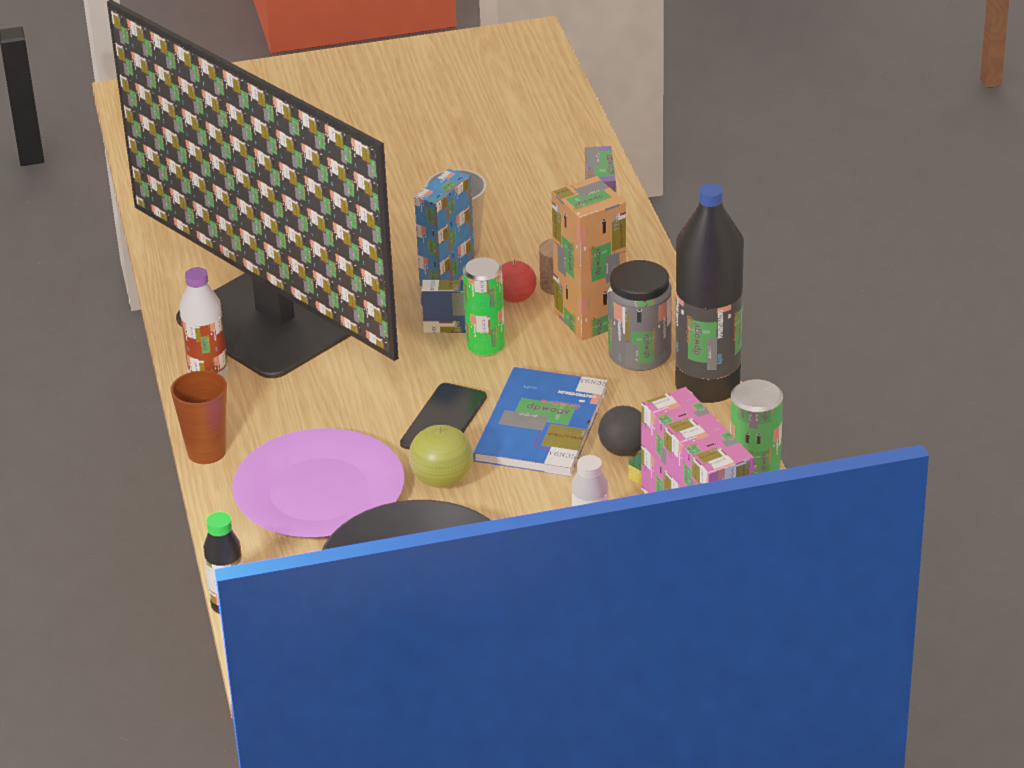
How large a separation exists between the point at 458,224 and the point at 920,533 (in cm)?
99.5

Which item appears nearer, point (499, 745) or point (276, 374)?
point (499, 745)

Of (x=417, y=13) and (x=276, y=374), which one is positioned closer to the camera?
(x=276, y=374)

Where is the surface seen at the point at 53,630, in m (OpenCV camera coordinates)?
(-0.710, 0.382, 4.250)

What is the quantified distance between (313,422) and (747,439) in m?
0.590

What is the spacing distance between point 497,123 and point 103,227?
46.00 inches

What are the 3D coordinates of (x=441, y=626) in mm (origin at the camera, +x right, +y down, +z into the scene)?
(-76, 263, 2976)

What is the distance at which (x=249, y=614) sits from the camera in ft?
9.520

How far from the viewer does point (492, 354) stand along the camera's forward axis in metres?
3.761

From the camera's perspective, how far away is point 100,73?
462.1 centimetres

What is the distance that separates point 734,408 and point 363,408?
523mm

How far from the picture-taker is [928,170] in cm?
521.2

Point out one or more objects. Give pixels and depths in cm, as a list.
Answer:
- can (484, 306): 371.0 cm

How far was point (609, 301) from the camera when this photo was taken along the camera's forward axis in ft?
12.104

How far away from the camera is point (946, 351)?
475.4 centimetres

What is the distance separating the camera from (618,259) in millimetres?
3740

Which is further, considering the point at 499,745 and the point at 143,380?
the point at 143,380

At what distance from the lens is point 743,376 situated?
185.60 inches
